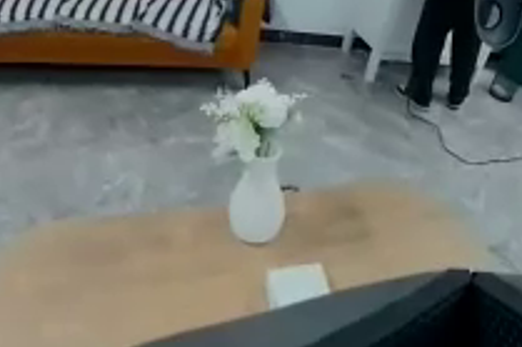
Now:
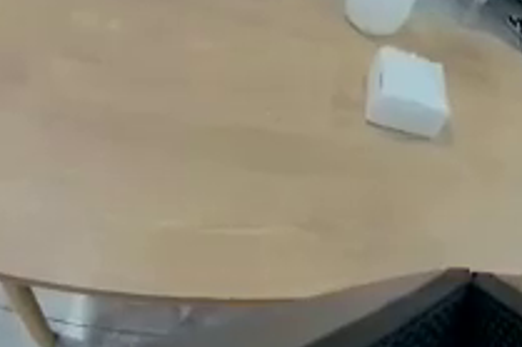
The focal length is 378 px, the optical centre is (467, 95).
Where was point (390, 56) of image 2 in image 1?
[278, 277]
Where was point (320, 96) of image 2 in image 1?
hidden
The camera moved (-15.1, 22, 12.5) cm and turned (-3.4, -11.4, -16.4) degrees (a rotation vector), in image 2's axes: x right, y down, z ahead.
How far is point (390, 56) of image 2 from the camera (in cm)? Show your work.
Same point in image 1: (278, 277)
Lens distortion: too large to triangulate
Depth: about 46.3 cm
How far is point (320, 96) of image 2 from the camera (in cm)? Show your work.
Same point in image 1: hidden, so can't triangulate
Depth: about 42.6 cm
